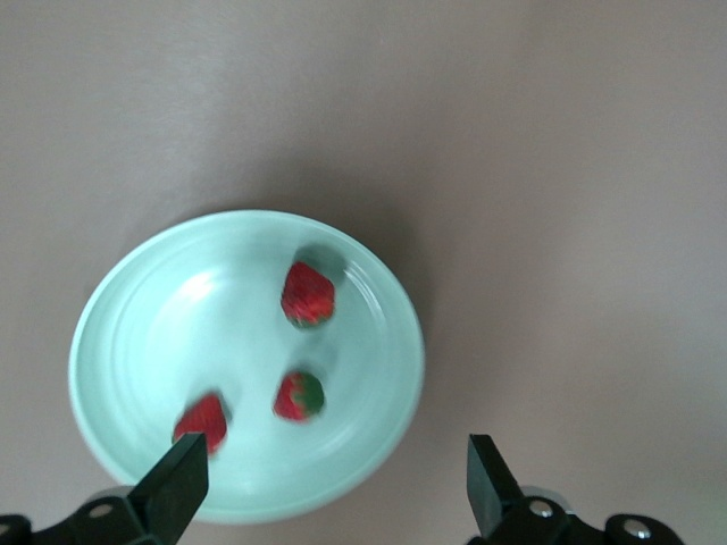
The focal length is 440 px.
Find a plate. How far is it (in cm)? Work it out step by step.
Pixel: (170, 328)
Edge pixels: (94, 292), (402, 439)
Size in the image = √((402 - 94)² + (439 - 292)²) = 341 px
Physical size ≈ 20.2 cm
Depth = focal length × physical size / size in the image = 440 × 20.2 / 341 = 26.1 cm
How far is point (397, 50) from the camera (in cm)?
24.5
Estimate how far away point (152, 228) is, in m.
0.24
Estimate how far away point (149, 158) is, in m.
0.23
